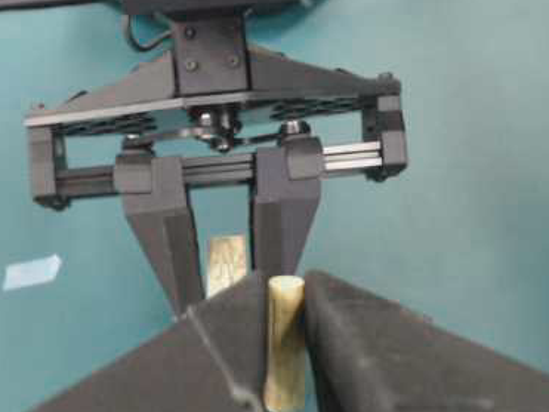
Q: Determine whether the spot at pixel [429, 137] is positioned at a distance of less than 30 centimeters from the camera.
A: No
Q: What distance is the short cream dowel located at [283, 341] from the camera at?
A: I'd estimate 0.155 meters.
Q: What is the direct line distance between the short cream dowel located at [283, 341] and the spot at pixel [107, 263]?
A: I get 0.335 meters.
